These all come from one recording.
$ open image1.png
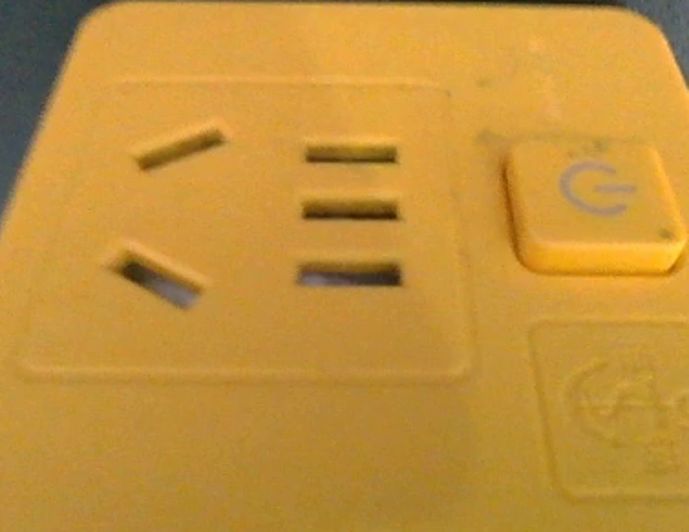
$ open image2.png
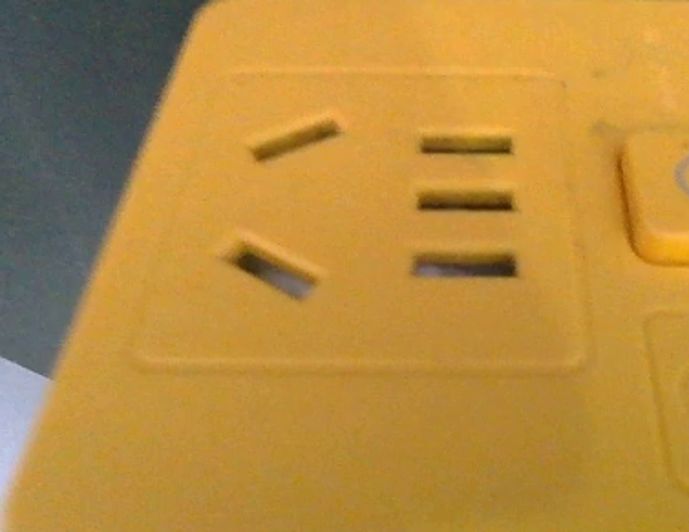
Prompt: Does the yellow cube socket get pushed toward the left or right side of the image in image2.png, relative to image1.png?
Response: right

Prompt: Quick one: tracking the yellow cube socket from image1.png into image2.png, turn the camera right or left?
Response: right

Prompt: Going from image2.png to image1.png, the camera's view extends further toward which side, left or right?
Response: right

